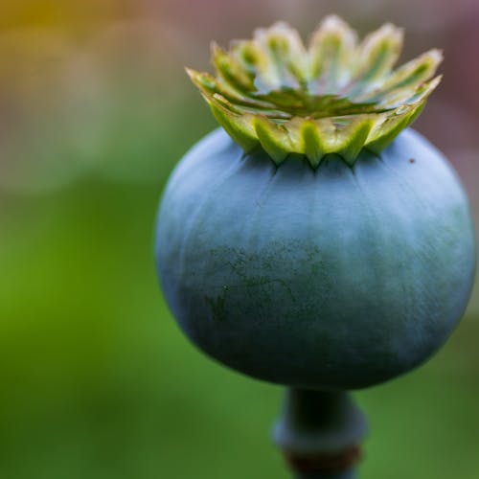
### the depth at the poppy seed pod at (x=316, y=213)?
1) 46 mm 2) 85 mm 3) 159 mm
3) 159 mm

### What's the range from the camera to the surface at (x=233, y=207)?
1) 82 mm 2) 162 mm
2) 162 mm

### is the surface at (x=383, y=211) further away than 200 mm from cam
1) Yes 2) No
2) No

### Along the viewing direction, how far away is the surface at (x=238, y=287)?
1) 102 mm 2) 403 mm 3) 255 mm 4) 161 mm
4) 161 mm

### Could you estimate how far the surface at (x=194, y=177) is from the camera?
1) 171 mm 2) 346 mm
1) 171 mm

